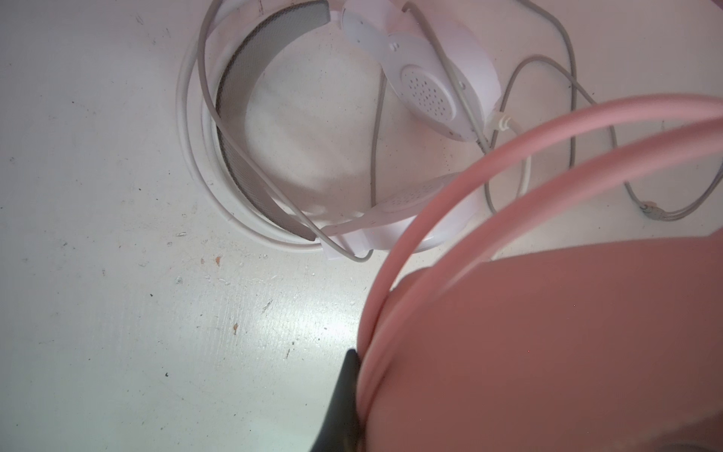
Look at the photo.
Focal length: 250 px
depth of the white headset at pixel (426, 89)
Options: 40.2 cm | 8.7 cm | 18.7 cm
18.7 cm
what is distance of pixel (169, 337) to the camera
Options: 48.8 cm | 105.3 cm | 10.5 cm | 22.6 cm
22.6 cm
Tell me how far into the scene pixel (204, 179) sits, measured from the camera.
Options: 105.0 cm | 36.2 cm | 61.6 cm | 21.2 cm
21.2 cm
quick q: pixel (166, 48) farther from cam than pixel (429, 37)?
Options: Yes | No
Yes
Quick one: depth of pixel (385, 135)?
Options: 41.6 cm | 24.4 cm
24.4 cm
How far away from the viewer does pixel (121, 258) sit?
Options: 10.0 cm | 20.7 cm | 42.5 cm
20.7 cm
Work out how far pixel (169, 337) is from the white headset at pixel (426, 89).
Options: 29.2 cm | 9.4 cm | 16.5 cm | 5.3 cm
29.2 cm
Where along the depth axis is pixel (94, 54), counting from the camera?
Options: 9.0 cm | 18.2 cm | 36.6 cm
18.2 cm
